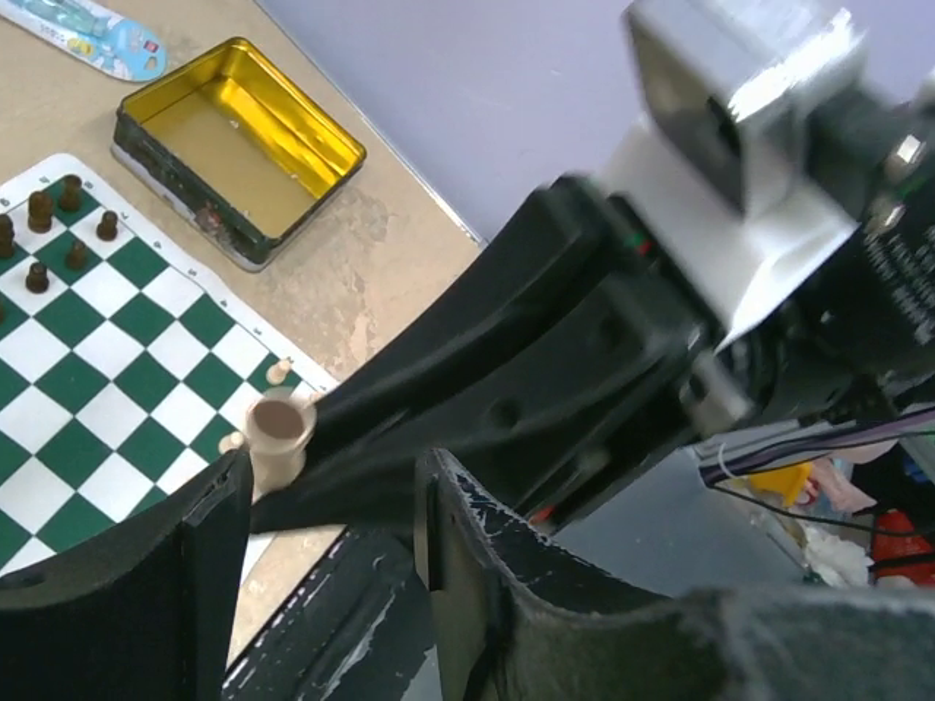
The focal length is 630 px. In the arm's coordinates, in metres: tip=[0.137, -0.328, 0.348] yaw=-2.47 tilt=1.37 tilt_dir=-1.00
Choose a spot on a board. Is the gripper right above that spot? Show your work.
Board: at (44, 437)
Going straight down, the gripper lands at: (297, 494)
Gap right in the image ≈ -0.075 m
Gap up in the image ≈ 0.110 m
Image right, in the arm's axes = (cos(yaw), sin(yaw)) = (cos(-2.47), sin(-2.47)) = (-0.783, -0.622)
Image up, in the arm's axes = (-sin(yaw), cos(yaw)) = (0.622, -0.783)
Move = gap right × image right + gap up × image up = -0.075 × (-0.783, -0.622) + 0.110 × (0.622, -0.783) = (0.127, -0.039) m
Goal = tip + move = (0.137, -0.328) + (0.127, -0.039) = (0.264, -0.367) m
Distance to move = √(0.127² + (-0.039)²) = 0.133 m
Lined up (within 0.02 m)? 0.133 ≥ 0.02, so no
